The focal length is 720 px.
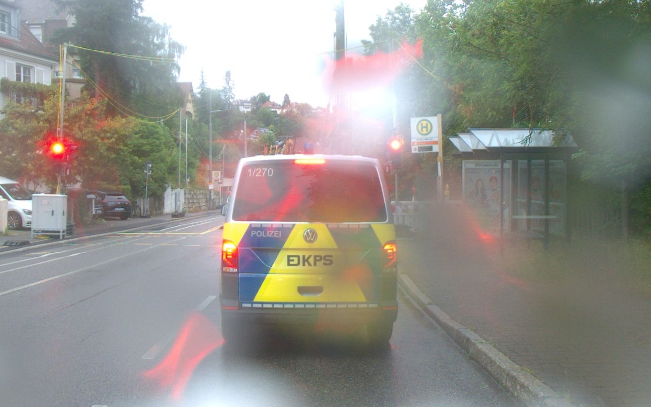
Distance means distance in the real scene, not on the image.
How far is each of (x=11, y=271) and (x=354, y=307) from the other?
9.16 m

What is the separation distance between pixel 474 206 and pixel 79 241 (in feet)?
40.9

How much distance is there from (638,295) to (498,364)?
16.2 feet

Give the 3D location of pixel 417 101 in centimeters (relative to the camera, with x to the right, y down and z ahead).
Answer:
(411, -433, 3215)

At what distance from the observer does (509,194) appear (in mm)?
19269

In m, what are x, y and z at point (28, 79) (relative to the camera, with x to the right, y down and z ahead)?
(-16.69, -6.66, 39.37)

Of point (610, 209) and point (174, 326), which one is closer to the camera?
point (174, 326)

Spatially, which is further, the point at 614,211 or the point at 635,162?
the point at 614,211

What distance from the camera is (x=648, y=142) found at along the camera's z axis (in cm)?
2006

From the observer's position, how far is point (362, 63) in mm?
55865

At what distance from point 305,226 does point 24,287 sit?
254 inches

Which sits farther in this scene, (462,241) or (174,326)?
(462,241)

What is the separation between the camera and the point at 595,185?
22703 millimetres

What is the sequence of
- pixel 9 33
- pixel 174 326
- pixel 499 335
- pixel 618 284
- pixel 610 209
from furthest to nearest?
pixel 9 33, pixel 610 209, pixel 618 284, pixel 174 326, pixel 499 335

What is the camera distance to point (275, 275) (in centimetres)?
696

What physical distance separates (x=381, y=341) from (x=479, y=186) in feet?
40.4

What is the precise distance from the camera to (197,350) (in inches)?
273

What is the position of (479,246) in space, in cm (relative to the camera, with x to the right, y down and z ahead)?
(409, 107, 1921)

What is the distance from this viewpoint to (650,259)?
12262 mm

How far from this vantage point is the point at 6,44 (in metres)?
36.9

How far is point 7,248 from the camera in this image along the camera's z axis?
18.6 metres

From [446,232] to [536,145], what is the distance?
4661mm

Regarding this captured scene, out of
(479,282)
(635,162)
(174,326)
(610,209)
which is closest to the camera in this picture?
(174,326)
